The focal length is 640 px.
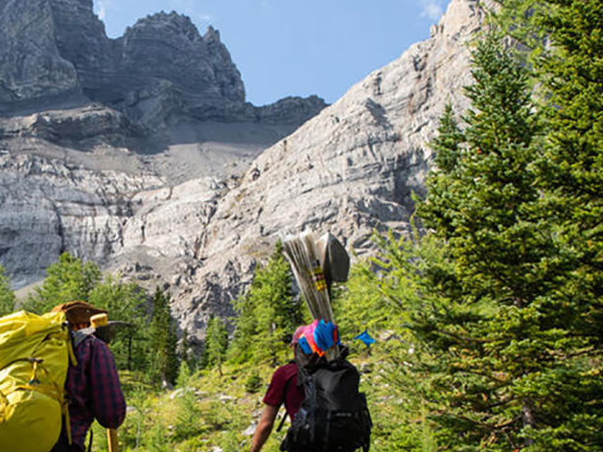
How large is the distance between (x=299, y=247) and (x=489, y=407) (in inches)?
221

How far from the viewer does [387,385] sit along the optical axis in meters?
17.1

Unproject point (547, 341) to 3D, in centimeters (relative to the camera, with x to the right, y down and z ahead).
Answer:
(346, 171, 1060)

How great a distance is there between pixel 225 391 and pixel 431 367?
28403 millimetres

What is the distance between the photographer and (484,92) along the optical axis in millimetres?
14678

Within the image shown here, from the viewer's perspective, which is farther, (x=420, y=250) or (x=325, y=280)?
(x=420, y=250)

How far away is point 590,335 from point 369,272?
13841mm

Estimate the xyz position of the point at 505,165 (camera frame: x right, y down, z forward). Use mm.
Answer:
(3389, -1067, 12382)

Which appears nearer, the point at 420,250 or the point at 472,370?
the point at 472,370

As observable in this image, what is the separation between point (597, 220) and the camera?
11257 millimetres

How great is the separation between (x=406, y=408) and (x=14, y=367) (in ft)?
39.4

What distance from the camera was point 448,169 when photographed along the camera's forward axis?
56.6ft

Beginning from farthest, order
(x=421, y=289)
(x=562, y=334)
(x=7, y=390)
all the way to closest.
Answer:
(x=421, y=289) > (x=562, y=334) > (x=7, y=390)

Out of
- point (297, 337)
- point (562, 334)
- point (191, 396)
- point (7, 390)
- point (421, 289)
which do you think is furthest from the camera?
point (191, 396)

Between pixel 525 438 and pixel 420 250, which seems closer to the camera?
pixel 525 438

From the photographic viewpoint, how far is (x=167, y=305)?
235 ft

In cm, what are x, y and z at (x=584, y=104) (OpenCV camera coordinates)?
(433, -195, 1166)

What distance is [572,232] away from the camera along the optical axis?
1154 centimetres

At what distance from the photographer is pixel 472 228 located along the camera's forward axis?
39.6 feet

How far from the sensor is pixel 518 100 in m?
14.4

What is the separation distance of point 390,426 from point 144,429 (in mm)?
17723

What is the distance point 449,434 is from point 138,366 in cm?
5500

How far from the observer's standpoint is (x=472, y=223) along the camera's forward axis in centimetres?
1206
